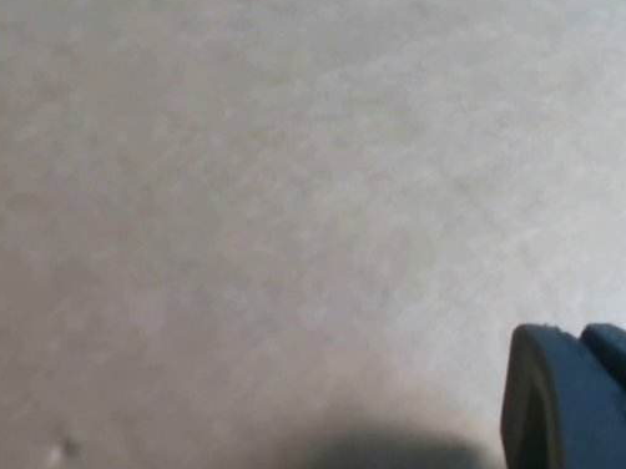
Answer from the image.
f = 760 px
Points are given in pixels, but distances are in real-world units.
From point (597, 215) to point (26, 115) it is 12.3 cm.
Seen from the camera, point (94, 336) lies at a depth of 10.4 cm.
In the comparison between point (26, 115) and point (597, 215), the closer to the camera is point (26, 115).
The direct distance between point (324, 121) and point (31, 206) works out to 6.2 cm.
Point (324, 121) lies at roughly 15.0 cm from the camera.
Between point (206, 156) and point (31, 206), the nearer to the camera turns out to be point (31, 206).
